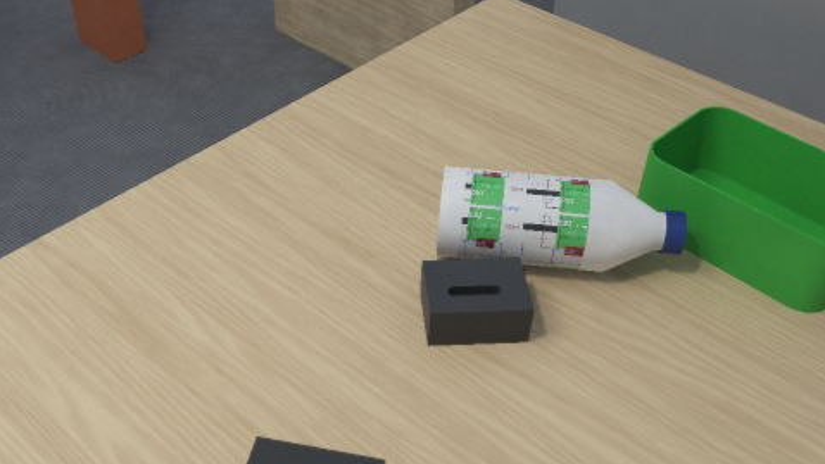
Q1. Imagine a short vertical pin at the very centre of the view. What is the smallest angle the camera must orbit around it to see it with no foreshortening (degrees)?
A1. 40

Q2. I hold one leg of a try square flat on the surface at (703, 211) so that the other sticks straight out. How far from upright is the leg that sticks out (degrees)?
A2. 90

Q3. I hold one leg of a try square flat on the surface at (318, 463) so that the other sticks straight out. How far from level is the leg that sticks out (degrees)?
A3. 90

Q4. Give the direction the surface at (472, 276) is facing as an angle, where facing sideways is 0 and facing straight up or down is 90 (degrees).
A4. 89

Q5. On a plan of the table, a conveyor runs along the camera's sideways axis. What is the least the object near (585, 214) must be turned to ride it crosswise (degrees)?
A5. 86

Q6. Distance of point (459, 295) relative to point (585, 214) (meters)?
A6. 0.10

